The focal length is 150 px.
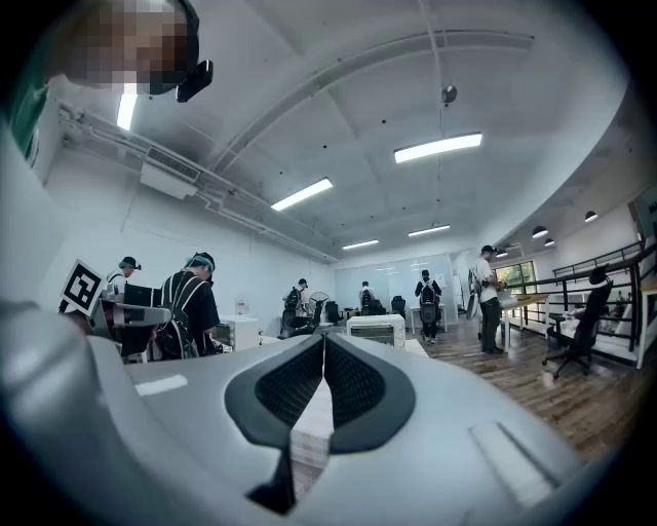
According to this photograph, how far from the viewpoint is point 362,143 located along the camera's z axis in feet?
7.686

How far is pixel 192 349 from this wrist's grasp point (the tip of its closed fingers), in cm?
95.1

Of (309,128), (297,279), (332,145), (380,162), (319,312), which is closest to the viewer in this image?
(309,128)

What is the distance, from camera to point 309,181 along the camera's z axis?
3.280 meters

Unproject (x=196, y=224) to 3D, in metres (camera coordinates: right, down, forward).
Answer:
(-2.604, -0.686, 2.622)

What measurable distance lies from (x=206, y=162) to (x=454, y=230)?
22.759ft

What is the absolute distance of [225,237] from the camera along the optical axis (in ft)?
10.227

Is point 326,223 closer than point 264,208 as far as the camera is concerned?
No

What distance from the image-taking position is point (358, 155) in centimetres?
260.5

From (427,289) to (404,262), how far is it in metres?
1.882

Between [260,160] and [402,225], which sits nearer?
[260,160]

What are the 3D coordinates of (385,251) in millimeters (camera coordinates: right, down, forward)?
(2271, -254, 5520)

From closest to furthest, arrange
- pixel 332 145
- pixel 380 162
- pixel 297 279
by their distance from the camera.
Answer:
pixel 332 145, pixel 380 162, pixel 297 279

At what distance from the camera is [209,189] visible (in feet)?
7.540

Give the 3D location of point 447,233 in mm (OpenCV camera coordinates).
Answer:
(4226, -836, 4498)

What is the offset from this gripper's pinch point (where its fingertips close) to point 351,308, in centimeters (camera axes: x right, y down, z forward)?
(95.9, 170.2, 508.1)

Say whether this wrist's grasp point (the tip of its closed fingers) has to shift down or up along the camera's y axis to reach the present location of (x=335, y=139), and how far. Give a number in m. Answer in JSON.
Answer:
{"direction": "up", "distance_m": 2.073}

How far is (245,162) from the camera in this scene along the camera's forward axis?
99.92 inches

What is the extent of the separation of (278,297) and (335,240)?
3351 mm

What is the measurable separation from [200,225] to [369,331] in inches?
138.93

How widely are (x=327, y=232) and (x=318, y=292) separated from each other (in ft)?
7.495

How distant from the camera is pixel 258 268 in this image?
3.680 meters

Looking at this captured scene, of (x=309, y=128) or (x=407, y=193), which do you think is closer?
(x=309, y=128)

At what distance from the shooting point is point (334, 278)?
6384 mm

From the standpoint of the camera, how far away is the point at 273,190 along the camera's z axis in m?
3.476

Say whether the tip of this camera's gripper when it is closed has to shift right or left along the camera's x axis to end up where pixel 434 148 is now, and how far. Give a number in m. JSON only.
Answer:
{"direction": "right", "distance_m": 1.374}

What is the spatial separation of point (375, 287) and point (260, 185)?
4803 millimetres
